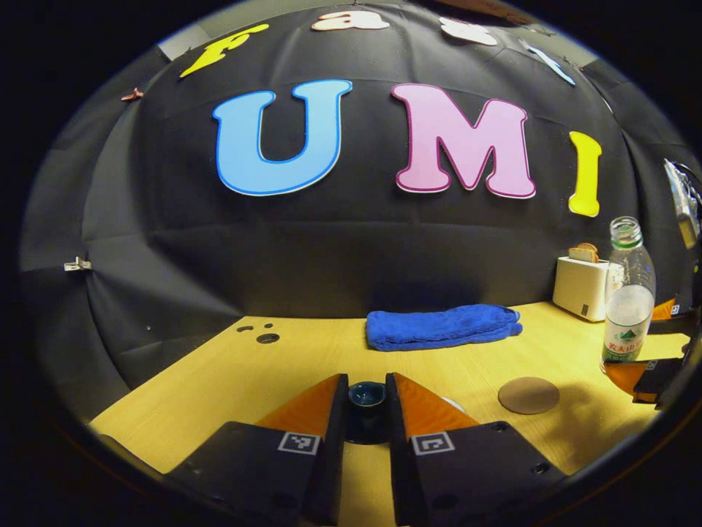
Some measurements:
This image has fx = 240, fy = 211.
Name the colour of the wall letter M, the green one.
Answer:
The letter M is pink or light purple, not green.
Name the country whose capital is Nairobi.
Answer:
Nairobi is the capital of Kenya.
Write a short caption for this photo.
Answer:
A robot gripper works at a wooden table in front of a black backdrop decorated with colourful letters.
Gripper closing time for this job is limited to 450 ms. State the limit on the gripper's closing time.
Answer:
450 ms
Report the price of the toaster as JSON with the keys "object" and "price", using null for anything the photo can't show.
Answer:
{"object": "toaster", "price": null}
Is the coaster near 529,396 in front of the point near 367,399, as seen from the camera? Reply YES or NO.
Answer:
NO.
